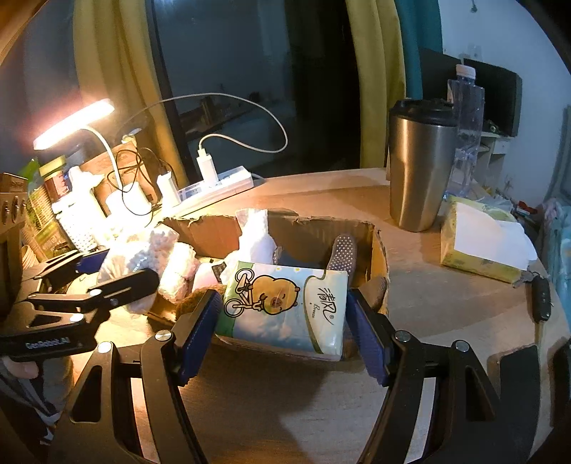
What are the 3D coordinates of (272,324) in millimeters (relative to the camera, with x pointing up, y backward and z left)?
(-43, -98, 4)

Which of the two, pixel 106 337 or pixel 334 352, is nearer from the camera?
pixel 334 352

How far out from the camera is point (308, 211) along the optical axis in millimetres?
340

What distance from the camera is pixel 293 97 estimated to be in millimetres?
710

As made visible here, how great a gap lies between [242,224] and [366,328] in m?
0.18

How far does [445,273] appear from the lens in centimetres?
20.3

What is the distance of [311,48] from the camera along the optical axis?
609 millimetres

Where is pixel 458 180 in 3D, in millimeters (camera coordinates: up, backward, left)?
(87, -264, -287)

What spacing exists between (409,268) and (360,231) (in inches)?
3.48

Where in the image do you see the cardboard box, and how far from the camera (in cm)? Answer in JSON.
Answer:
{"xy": [314, 228], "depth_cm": 21.3}

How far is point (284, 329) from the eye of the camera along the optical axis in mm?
95

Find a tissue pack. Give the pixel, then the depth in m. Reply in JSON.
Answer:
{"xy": [286, 307], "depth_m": 0.102}

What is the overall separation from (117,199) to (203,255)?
276mm

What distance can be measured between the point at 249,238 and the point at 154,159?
42.1 centimetres

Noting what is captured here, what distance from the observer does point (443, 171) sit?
196mm

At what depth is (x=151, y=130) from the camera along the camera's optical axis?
0.43 metres

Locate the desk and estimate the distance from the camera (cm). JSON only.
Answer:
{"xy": [446, 293], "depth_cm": 18.5}

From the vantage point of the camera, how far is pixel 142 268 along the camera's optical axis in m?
0.13

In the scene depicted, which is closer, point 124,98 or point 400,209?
point 400,209

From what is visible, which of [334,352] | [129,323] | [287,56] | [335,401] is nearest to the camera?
[334,352]
